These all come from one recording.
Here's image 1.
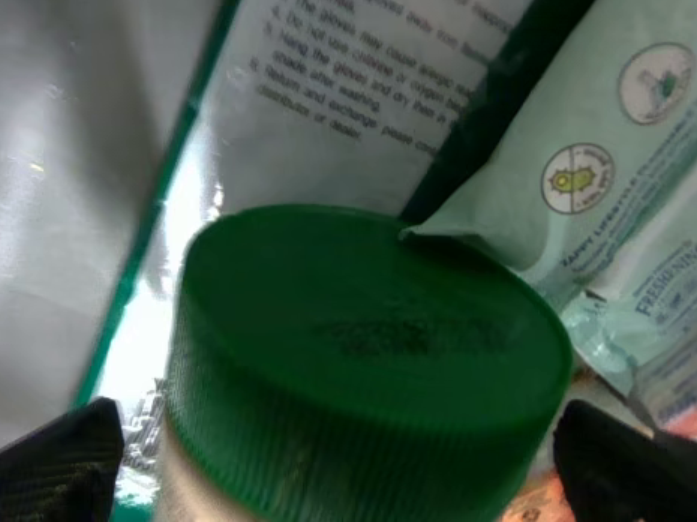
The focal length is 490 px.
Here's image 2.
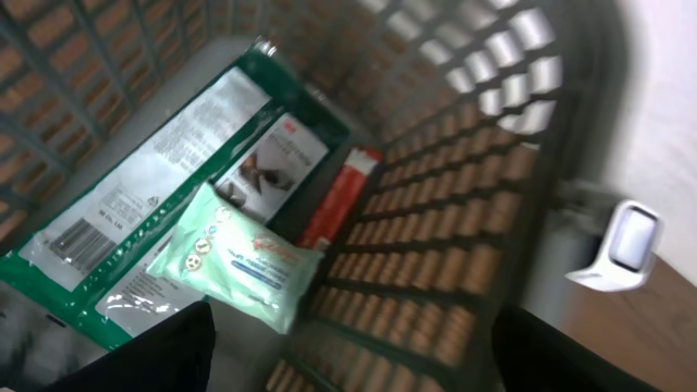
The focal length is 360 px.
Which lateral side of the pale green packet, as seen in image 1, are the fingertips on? left
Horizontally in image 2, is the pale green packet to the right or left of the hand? left
